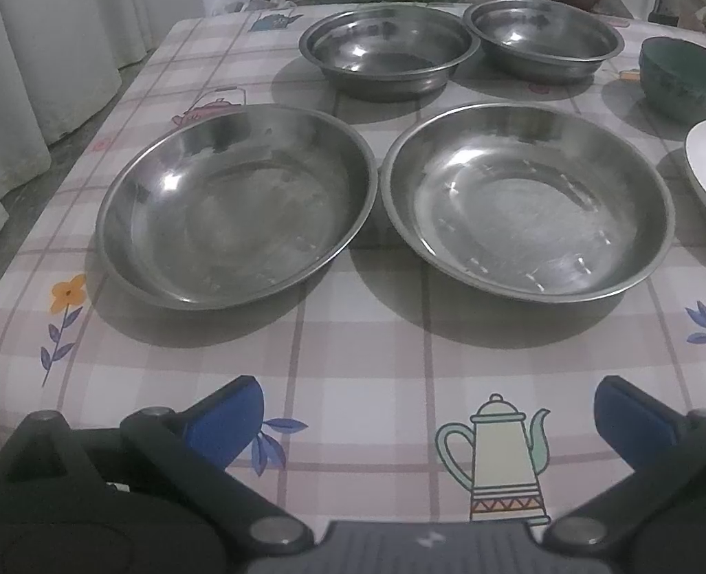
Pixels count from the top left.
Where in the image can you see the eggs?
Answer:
Not in frame.
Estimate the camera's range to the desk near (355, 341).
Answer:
29.3 cm.
